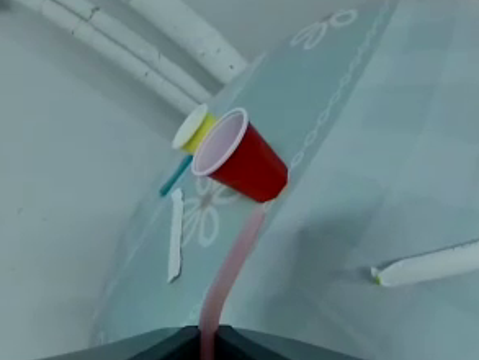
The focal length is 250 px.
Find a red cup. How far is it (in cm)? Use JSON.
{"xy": [232, 154], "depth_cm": 19.4}
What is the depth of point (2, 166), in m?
0.604
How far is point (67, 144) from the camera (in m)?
0.743
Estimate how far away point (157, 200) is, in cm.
53.2
